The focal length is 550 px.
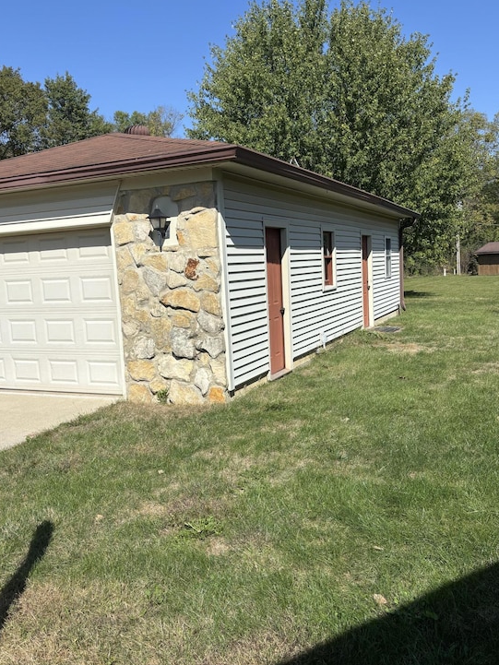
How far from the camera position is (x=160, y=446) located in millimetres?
5189

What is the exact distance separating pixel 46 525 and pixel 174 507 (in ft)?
2.81

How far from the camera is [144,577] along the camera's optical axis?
2975 millimetres

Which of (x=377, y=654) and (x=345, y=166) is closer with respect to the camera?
(x=377, y=654)

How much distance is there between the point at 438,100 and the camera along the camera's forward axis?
20.7 m

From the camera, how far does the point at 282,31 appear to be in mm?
22087

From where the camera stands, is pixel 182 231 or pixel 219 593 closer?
pixel 219 593

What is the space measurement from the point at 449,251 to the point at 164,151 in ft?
63.0

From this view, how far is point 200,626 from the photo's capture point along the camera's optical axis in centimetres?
256

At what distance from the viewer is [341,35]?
21.1 metres

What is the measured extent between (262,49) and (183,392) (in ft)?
64.4

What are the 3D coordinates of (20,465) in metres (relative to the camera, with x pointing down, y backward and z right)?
(1.18, -4.85, -2.03)

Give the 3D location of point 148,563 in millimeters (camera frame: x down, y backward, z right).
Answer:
(1319, -3118, -575)

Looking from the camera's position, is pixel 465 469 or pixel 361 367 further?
pixel 361 367

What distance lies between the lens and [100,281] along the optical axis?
23.4 ft

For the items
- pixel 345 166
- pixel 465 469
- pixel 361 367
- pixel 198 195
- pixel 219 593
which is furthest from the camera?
pixel 345 166

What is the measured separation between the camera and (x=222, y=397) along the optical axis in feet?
21.7

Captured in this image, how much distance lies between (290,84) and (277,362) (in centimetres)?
1577

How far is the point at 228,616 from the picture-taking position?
8.60ft

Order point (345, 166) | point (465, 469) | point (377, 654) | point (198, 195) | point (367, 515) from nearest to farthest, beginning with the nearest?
point (377, 654) < point (367, 515) < point (465, 469) < point (198, 195) < point (345, 166)

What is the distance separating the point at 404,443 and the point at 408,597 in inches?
91.8

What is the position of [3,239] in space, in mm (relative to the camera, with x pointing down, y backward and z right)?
(-1306, -7709, -3458)

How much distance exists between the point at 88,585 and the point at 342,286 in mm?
9450
